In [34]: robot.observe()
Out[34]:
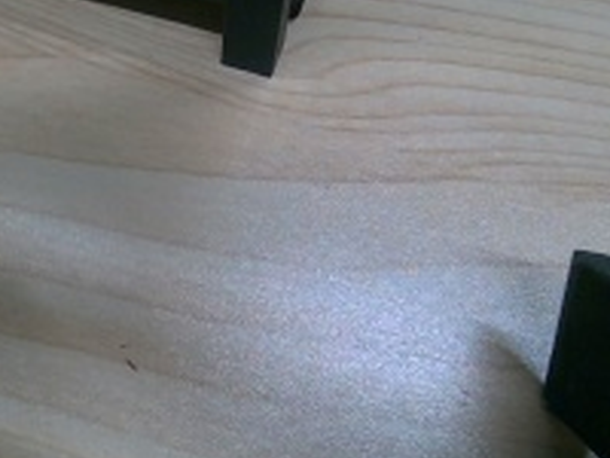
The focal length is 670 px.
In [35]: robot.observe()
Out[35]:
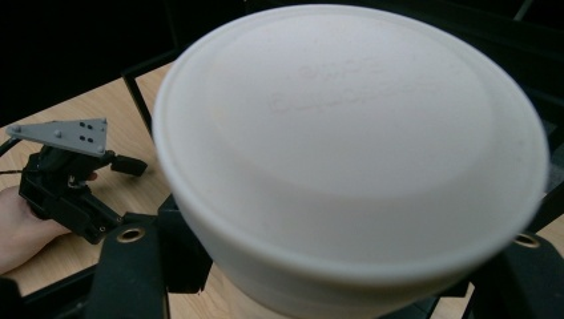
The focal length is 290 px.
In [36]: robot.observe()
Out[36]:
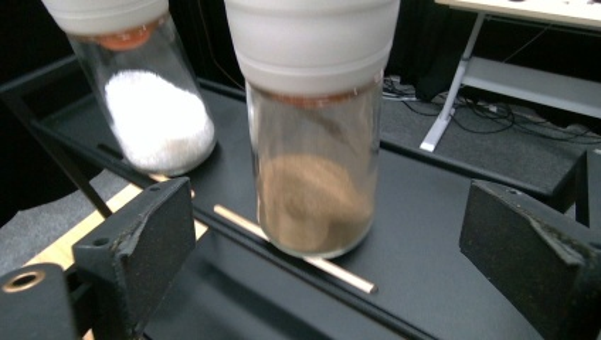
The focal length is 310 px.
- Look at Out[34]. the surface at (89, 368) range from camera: 0.115 m
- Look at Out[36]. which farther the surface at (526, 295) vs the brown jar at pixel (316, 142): the brown jar at pixel (316, 142)
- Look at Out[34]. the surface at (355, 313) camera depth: 0.125 m
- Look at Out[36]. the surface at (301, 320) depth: 0.413 m
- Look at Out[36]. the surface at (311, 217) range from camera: 0.151 m
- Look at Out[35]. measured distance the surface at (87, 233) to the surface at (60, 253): 0.073 m
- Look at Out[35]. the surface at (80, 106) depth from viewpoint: 0.486 m
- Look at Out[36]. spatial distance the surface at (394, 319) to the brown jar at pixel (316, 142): 0.093 m
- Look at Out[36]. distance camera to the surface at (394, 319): 0.147 m
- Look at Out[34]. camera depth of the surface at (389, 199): 0.135 m
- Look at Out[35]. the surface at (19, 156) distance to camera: 0.411 m
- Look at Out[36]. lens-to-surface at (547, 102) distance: 1.634 m
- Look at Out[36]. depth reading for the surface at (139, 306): 0.067 m
